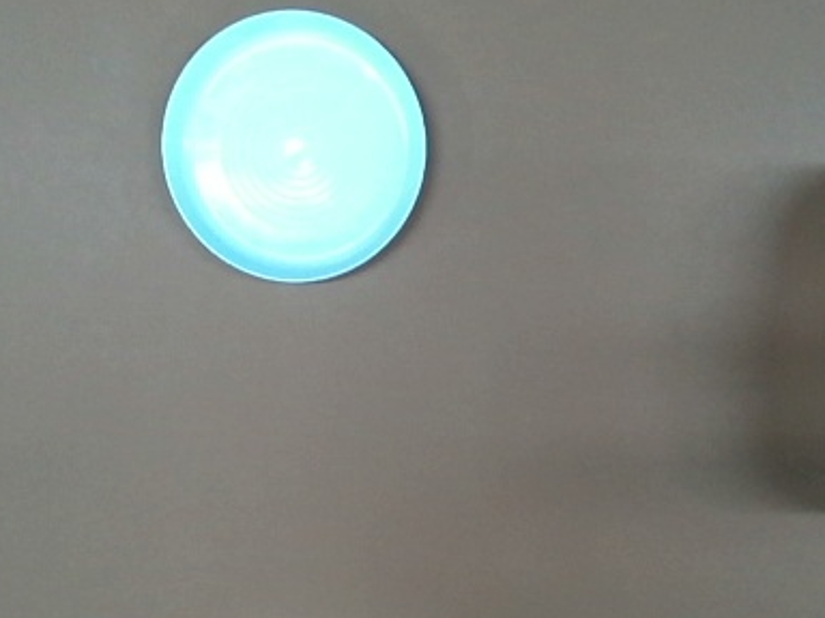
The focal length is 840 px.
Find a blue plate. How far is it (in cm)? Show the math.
Position in the image: (295, 149)
Edges: (275, 279), (313, 11)
Apparent size = √((313 - 275)² + (279 - 11)²) = 271 px
Physical size ≈ 18.5 cm
Distance from the camera = focal length × physical size / apparent size = 840 × 18.5 / 271 = 57.3 cm
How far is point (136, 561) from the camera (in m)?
0.644
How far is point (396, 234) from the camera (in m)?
0.603
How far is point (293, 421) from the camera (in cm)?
62.5
